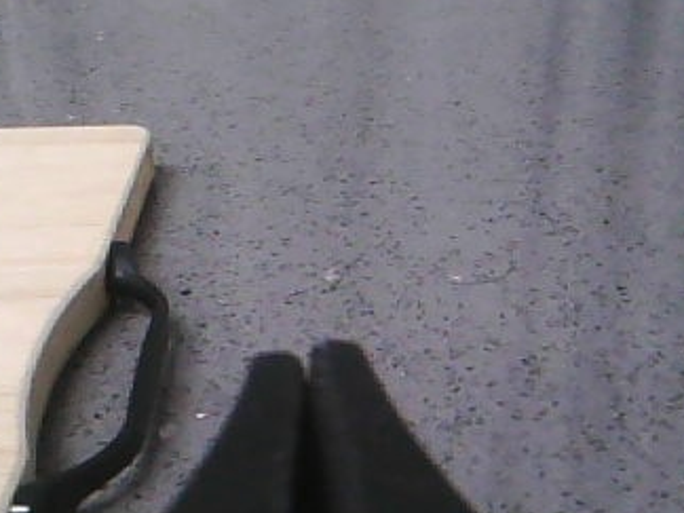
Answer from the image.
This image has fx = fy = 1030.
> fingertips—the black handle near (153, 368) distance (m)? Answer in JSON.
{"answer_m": 0.149}
